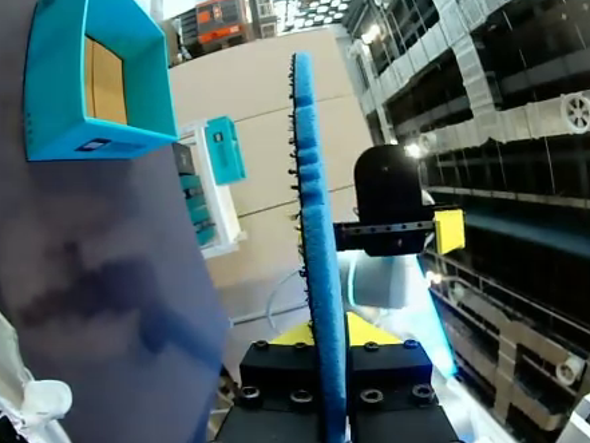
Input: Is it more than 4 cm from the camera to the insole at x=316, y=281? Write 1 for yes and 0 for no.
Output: 1
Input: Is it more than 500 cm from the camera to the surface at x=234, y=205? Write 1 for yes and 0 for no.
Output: 0
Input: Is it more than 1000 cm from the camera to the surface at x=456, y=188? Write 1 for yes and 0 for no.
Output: 0
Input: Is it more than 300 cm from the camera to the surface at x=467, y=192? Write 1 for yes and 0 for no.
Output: 1
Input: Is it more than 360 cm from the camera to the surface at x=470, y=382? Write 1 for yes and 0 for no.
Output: 1
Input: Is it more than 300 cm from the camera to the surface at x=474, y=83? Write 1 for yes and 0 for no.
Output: 1
